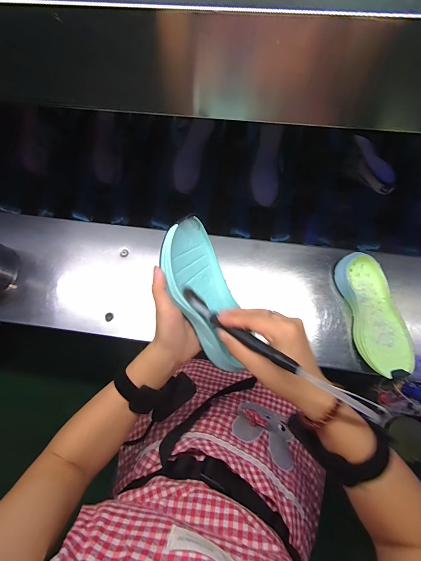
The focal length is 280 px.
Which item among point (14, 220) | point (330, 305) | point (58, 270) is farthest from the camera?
point (14, 220)

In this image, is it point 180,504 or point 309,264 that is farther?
point 309,264

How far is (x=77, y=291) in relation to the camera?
59.8 cm

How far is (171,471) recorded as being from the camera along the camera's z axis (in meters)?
0.361

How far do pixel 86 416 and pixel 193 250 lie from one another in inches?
9.70

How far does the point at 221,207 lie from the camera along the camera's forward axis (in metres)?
0.686

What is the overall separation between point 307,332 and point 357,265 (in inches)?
6.33

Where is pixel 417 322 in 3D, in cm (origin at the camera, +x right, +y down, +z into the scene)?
(39.7, 8.0, 54.5)

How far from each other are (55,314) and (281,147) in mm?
605

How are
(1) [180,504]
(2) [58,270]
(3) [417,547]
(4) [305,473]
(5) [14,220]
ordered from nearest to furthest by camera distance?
(3) [417,547], (1) [180,504], (4) [305,473], (2) [58,270], (5) [14,220]

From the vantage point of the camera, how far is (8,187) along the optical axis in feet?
2.326

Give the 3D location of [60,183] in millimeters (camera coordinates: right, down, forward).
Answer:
(-366, -237, 698)

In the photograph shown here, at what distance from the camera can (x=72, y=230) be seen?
2.131 feet

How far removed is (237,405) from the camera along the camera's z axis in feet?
1.612

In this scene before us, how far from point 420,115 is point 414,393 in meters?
0.516

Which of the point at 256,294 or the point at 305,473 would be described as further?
the point at 256,294

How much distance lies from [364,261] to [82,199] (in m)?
0.644

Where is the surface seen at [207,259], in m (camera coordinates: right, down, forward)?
(-0.004, -0.029, 0.388)

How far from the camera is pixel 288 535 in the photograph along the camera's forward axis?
0.344 m

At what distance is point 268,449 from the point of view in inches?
16.50

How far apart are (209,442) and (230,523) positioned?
0.331ft

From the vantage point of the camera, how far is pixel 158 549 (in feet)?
0.719

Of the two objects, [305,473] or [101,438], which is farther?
[305,473]
